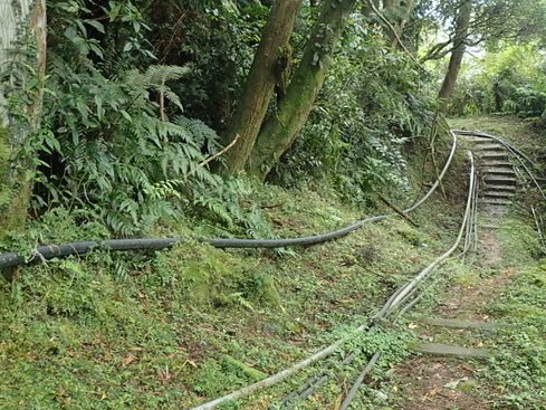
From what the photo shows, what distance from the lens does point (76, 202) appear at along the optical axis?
13.7ft

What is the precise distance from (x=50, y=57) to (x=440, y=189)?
377 inches

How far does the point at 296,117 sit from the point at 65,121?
309 cm

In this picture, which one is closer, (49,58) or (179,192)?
(49,58)

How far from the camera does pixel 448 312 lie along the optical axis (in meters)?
5.61

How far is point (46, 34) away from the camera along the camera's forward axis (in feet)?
12.0

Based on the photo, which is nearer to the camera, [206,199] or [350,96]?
[206,199]

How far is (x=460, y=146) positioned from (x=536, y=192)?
2109 millimetres

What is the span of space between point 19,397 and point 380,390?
2.21 metres

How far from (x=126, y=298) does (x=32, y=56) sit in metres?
1.61

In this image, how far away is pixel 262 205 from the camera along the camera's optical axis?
6.39 meters

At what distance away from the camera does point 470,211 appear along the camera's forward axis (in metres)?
11.1

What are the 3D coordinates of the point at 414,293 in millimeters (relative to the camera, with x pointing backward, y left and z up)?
(-5940, -1524, -934)

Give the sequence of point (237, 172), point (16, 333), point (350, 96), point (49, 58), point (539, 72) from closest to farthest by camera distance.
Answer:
point (16, 333)
point (49, 58)
point (237, 172)
point (350, 96)
point (539, 72)

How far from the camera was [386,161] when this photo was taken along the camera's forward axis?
10119 millimetres

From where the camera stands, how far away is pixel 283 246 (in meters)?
5.66

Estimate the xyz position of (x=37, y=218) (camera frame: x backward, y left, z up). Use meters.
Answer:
(-3.93, 1.48, -0.07)

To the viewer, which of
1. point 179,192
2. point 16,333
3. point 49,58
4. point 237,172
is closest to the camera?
point 16,333

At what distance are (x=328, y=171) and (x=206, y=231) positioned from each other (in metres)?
3.61

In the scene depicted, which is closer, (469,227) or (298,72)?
(298,72)

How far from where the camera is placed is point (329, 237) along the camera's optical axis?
6.38m

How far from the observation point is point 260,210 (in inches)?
241

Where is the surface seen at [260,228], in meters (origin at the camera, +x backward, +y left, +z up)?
(-5.64, 0.09, -0.22)
